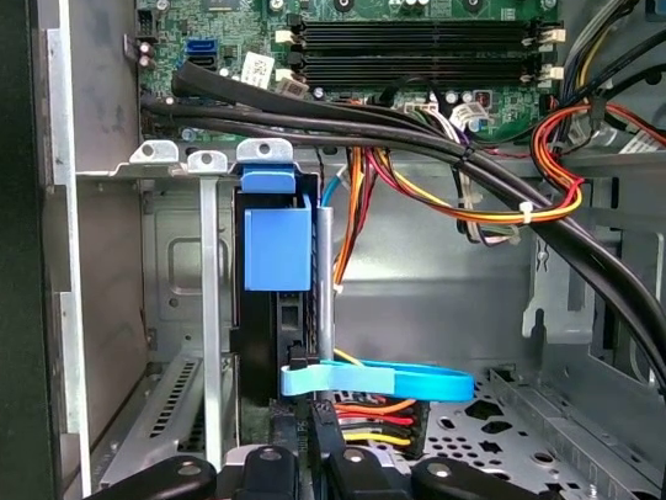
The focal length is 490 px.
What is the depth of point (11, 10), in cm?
13.1
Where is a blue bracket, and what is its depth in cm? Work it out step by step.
Location: (399, 379)
Opposite edges: (281, 376), (472, 384)
Size in the image = sqrt((472 - 281)**2 + (384 - 376)**2) = 191 px
Physical size ~ 6.3 cm
Depth = focal length * physical size / size in the image = 490 * 6.3 / 191 = 16.2 cm
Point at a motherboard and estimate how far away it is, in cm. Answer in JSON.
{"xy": [314, 12], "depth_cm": 28.1}
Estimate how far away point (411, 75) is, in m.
0.272
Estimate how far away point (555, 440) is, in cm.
23.1
